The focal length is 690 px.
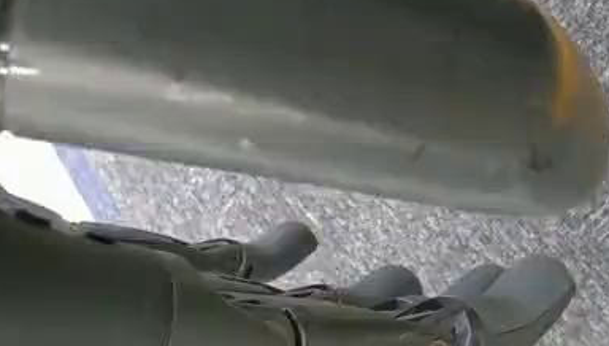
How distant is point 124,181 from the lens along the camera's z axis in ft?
4.297

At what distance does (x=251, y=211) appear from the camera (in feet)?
3.432

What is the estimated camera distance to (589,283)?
672 millimetres

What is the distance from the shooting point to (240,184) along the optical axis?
3.421 ft
